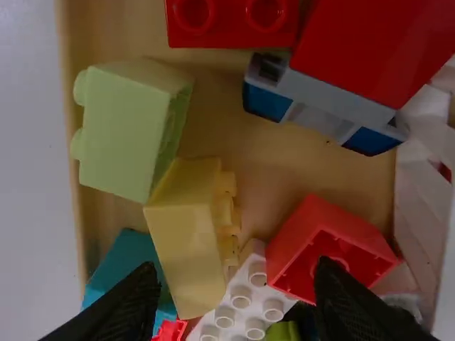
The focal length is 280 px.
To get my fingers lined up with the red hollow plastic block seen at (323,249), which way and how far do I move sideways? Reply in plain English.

The lateral shift required before the jaws line up with the red hollow plastic block seen at (323,249) is 3.0 cm to the right.

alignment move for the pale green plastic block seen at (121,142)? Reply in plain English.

In the wrist camera view, aligning the jaws with the pale green plastic block seen at (121,142) takes a move of 2.9 cm to the left and 4.8 cm up.

